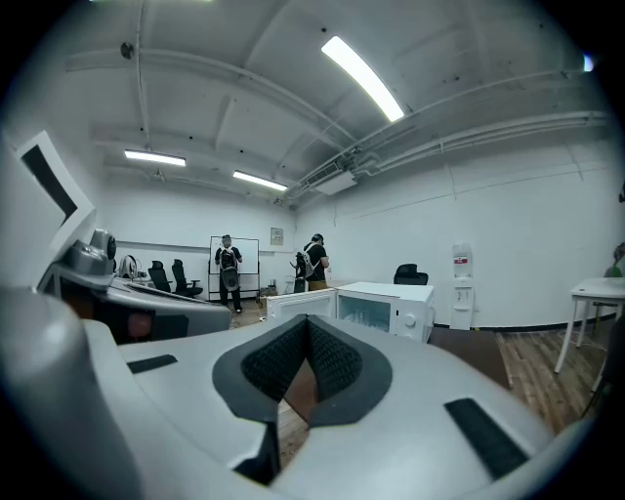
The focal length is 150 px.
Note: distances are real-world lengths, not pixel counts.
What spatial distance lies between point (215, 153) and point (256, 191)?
5.001 feet

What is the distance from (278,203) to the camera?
14.929ft

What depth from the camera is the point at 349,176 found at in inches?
109.47

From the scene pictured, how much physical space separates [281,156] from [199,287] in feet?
12.168

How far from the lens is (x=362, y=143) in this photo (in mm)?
2446

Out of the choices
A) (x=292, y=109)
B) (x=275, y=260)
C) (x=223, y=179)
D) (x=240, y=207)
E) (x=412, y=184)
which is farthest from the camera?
(x=275, y=260)

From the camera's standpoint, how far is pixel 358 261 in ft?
10.192

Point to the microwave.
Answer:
[386,305]

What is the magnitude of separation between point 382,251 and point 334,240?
1.292m

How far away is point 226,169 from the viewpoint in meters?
3.053

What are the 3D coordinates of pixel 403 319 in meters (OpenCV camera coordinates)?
(0.343, 0.268, 0.455)

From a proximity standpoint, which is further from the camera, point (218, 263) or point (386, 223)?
point (218, 263)

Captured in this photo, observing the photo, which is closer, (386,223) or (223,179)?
(386,223)

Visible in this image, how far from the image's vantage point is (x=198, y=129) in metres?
1.886

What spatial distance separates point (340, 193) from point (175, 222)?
426.4 centimetres

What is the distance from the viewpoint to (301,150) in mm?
2683

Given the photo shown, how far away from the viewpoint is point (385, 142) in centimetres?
212.9

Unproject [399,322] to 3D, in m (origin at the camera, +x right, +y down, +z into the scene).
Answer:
(0.335, 0.284, 0.465)
